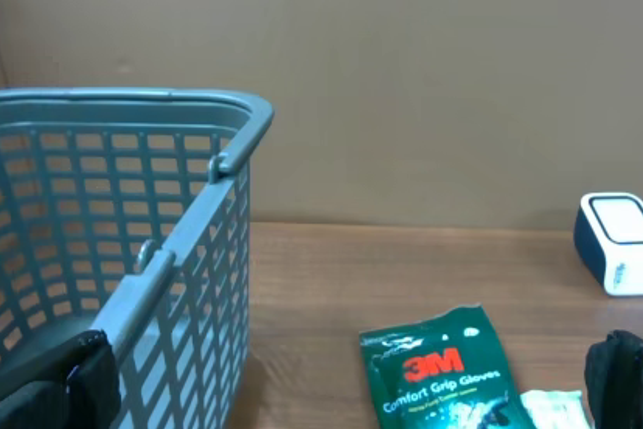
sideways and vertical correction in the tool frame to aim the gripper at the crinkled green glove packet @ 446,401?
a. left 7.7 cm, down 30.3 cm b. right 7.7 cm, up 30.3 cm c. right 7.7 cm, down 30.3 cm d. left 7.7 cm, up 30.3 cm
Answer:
c
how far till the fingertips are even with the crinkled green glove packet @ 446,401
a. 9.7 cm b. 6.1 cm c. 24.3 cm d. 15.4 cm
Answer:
c
